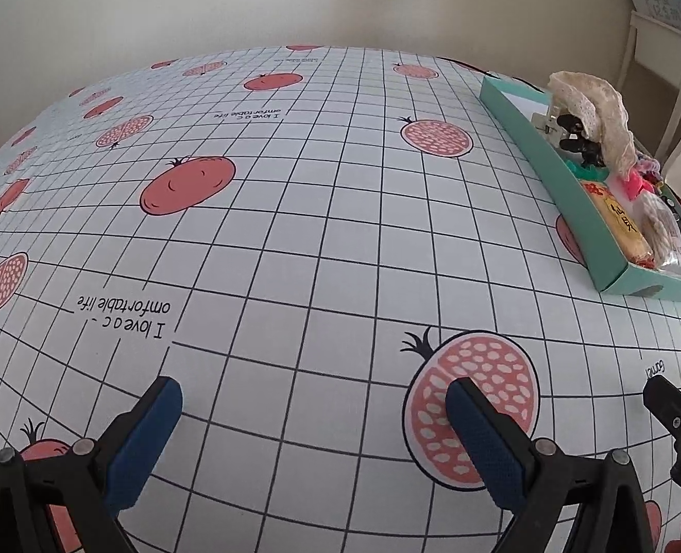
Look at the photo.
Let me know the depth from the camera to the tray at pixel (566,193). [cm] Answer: Around 18.0 cm.
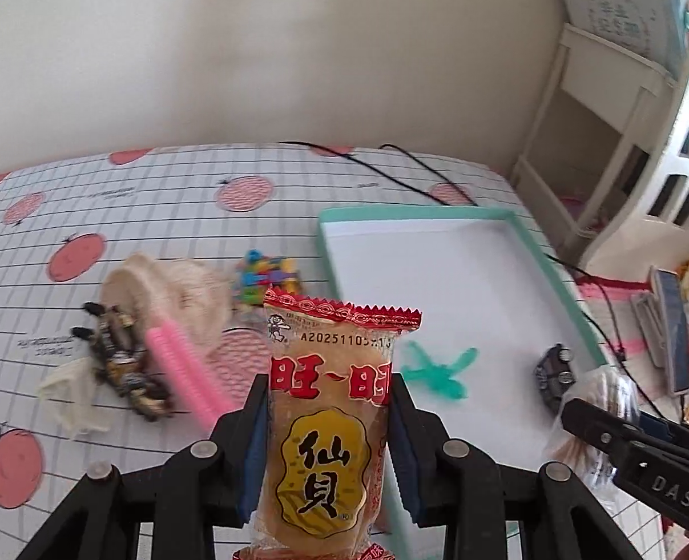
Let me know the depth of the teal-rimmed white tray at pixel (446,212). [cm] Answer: Around 35.5 cm.
